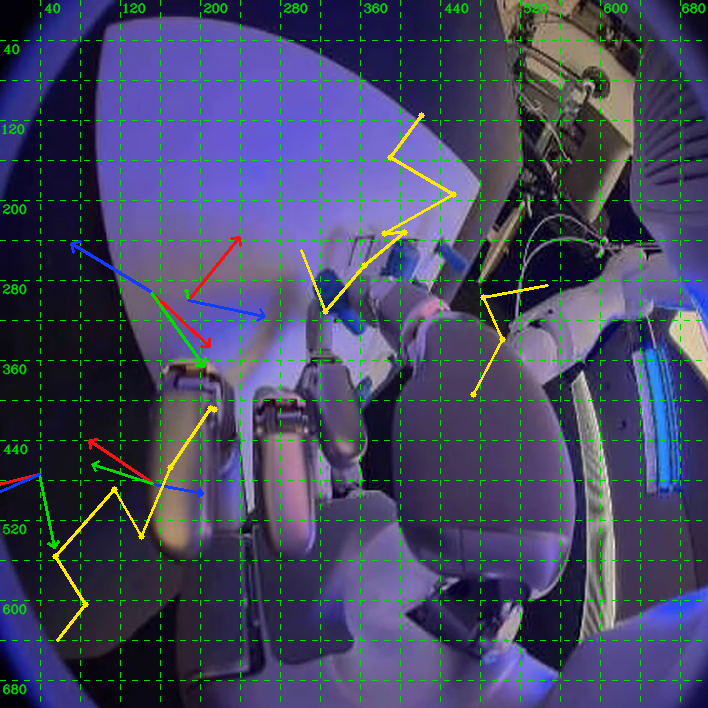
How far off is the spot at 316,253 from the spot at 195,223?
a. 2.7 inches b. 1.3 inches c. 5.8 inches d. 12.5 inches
a
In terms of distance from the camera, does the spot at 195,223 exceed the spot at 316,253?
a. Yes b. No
b
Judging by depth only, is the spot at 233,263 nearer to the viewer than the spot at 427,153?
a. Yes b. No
a
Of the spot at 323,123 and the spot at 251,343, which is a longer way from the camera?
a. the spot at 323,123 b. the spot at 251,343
b
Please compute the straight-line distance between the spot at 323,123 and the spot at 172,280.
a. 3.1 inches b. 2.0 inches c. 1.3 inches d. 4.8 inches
a
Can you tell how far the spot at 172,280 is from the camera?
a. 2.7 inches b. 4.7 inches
a
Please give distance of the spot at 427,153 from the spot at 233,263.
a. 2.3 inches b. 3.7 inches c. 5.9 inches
c
